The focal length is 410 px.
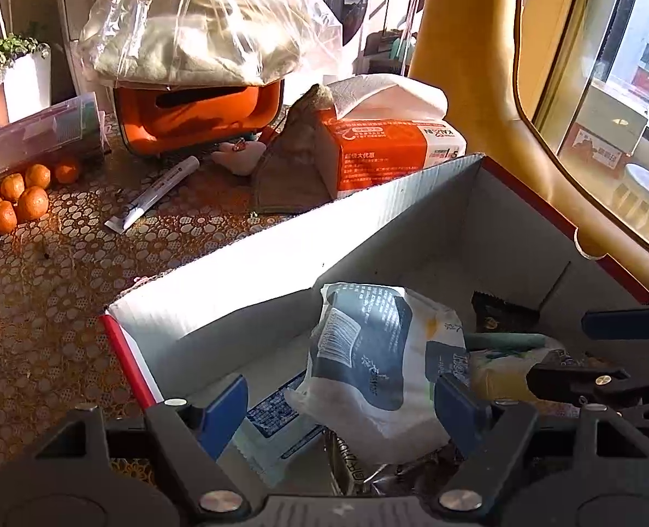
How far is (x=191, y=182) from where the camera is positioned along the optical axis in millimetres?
424

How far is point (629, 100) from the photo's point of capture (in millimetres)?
1538

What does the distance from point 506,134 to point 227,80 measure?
40.5 centimetres

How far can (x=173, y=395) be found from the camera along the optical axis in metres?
0.24

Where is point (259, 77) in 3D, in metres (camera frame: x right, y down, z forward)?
(-0.064, -0.183, 0.369)

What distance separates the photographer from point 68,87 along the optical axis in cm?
135.2

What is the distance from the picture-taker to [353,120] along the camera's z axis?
0.38 metres

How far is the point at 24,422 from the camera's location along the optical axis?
0.23 metres

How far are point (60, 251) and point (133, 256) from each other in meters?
0.09

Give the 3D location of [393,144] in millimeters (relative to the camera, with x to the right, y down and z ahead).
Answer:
(62, -109, 359)

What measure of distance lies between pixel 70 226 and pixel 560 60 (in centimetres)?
90.1

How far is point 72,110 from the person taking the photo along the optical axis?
43.6 centimetres

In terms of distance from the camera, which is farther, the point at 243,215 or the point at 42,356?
the point at 243,215

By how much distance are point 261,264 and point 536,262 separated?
0.21 m

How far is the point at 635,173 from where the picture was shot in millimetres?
1464

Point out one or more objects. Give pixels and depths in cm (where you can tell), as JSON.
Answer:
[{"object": "blue-and-white soft pack", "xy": [379, 356], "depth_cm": 18.5}, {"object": "orange tissue pack", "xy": [390, 149], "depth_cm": 35.9}, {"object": "white tube", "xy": [155, 193], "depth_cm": 38.9}, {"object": "lace-covered table", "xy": [7, 313]}, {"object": "plastic bag", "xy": [209, 19], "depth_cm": 32.6}]

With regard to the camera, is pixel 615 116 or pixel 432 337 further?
pixel 615 116

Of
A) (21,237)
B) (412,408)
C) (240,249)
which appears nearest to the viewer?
(412,408)
